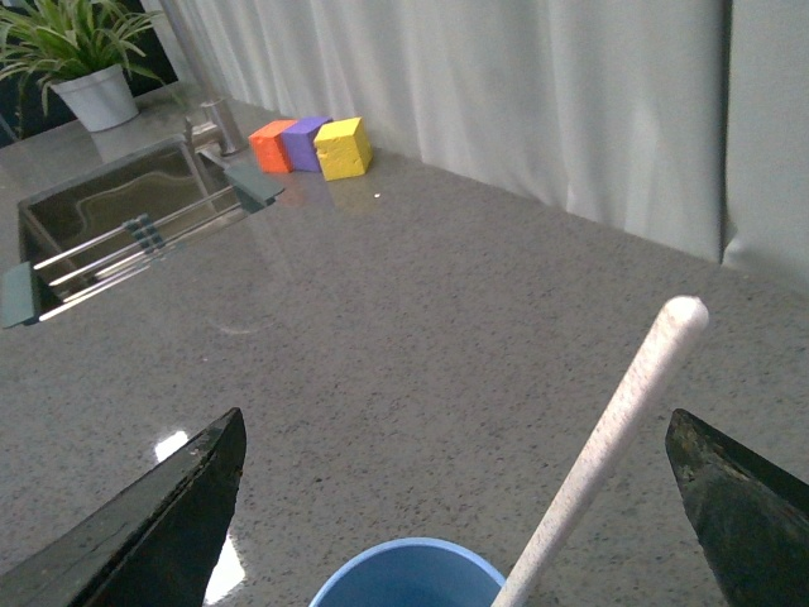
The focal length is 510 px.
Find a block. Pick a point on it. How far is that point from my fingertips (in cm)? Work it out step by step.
Where the fingertips would meet: at (444, 422), depth ≈ 10.0 cm
Block: at (341, 142), depth ≈ 66.7 cm
Ahead = object depth − fingertip depth = 66.7 − 10.0 = 56.7 cm
Right of the fingertips ≈ -9.2 cm
Down from the fingertips ≈ -24.5 cm
Straight-line distance = √(ahead² + right² + down²) = √(56.7² + (-9.2)² + (-24.5)²) = 62.4 cm
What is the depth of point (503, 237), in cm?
50.7
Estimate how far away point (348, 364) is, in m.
0.411
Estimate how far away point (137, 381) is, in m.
0.461
